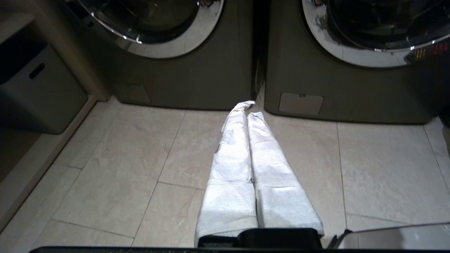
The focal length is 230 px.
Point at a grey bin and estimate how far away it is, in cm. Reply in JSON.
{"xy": [43, 96], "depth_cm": 86.6}
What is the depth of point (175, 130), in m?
0.993
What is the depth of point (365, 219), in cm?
72.1
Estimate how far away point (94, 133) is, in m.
1.024
